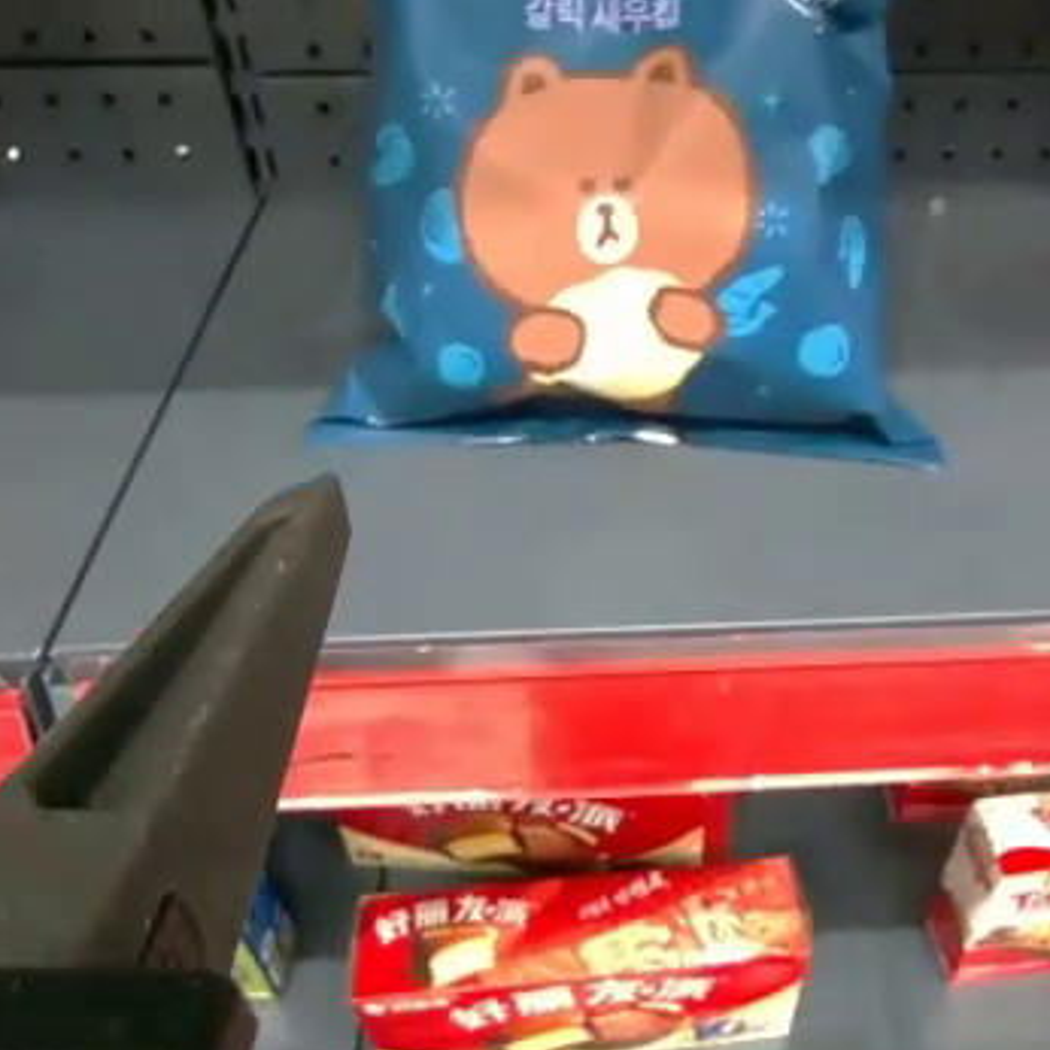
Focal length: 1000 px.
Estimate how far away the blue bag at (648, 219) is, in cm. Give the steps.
True size ~ 14.9 cm
Edge pixels: (371, 208), (881, 229)
Apparent size = sqrt((881 - 371)**2 + (229 - 208)**2) = 510 px
Depth = focal length * true size / apparent size = 1000 * 14.9 / 510 = 29.2 cm
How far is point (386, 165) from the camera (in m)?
0.28
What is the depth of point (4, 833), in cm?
7.2
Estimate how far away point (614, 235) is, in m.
0.28
